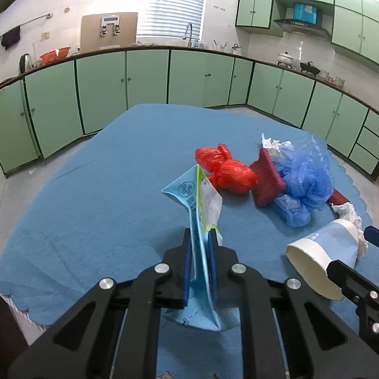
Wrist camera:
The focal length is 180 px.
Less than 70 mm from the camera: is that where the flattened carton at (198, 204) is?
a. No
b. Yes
a
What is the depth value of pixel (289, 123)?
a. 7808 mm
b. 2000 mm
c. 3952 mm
b
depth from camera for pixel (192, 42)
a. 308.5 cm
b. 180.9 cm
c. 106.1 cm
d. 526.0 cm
b
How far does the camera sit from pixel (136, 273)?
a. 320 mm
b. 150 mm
b
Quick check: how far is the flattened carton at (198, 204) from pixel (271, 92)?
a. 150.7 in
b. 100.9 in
b
